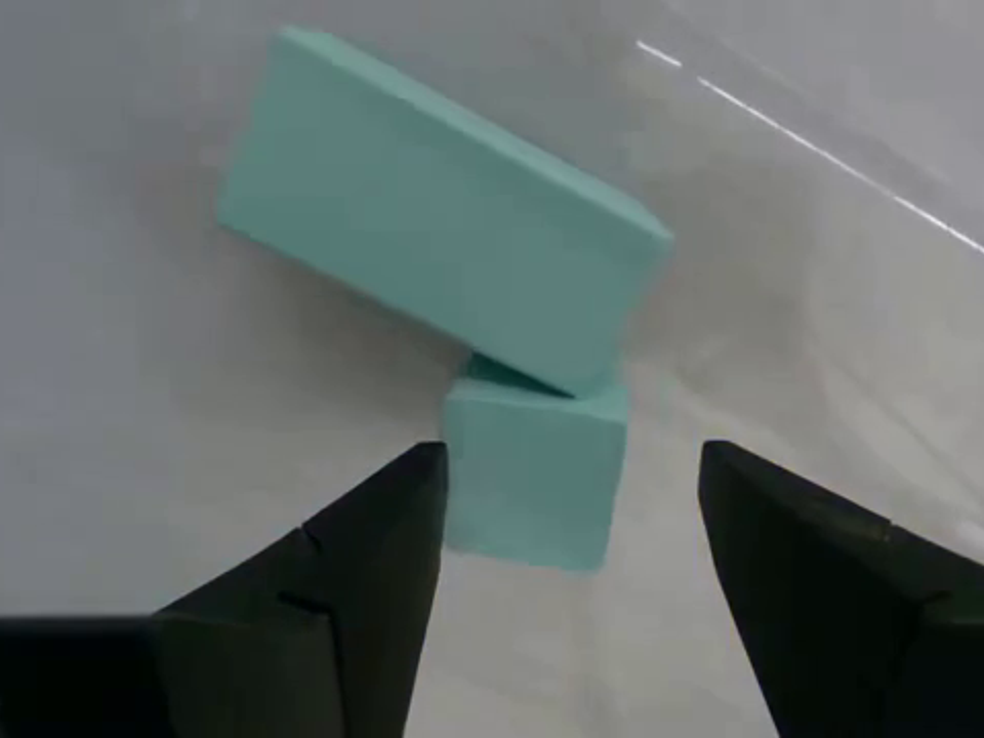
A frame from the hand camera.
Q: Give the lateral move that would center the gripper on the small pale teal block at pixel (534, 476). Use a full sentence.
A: To be in line with the small pale teal block at pixel (534, 476), the fingertips should slide 0.3 inches left.
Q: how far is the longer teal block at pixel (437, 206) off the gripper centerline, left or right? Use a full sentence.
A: Laterally, the longer teal block at pixel (437, 206) lies away from the gripper tips by 0.9 inches left.
